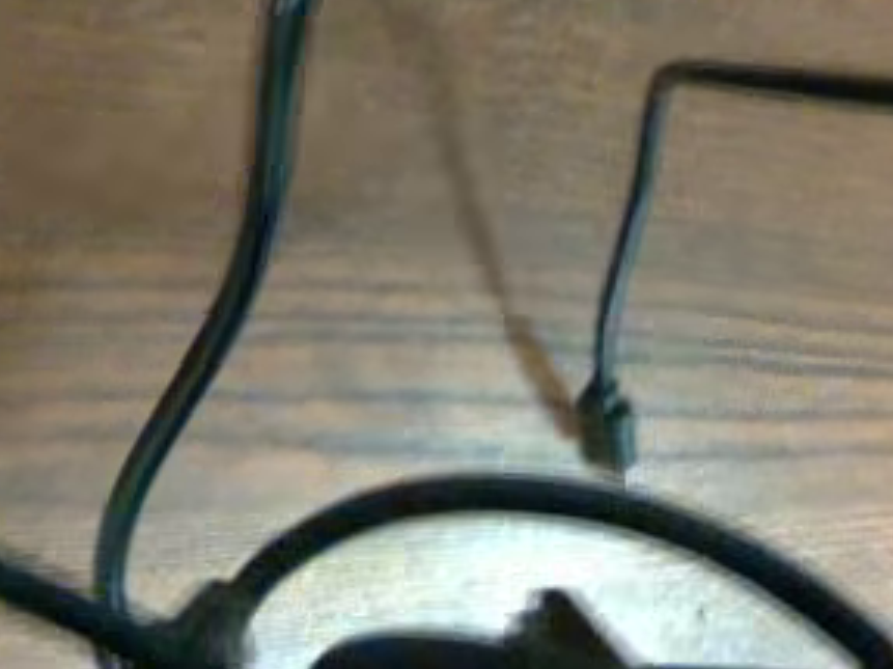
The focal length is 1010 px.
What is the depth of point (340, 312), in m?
0.17
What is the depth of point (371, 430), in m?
0.17
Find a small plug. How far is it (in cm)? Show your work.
Pixel: (608, 434)
Opposite edges: (602, 380), (611, 470)
Apparent span = sqrt((611 - 602)^2 + (470 - 380)^2) = 90 px
Real span ≈ 1.9 cm
Distance from the camera = focal length * real span / apparent span = 1010 * 1.9 / 90 = 21.3 cm
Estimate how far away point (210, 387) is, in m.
0.16
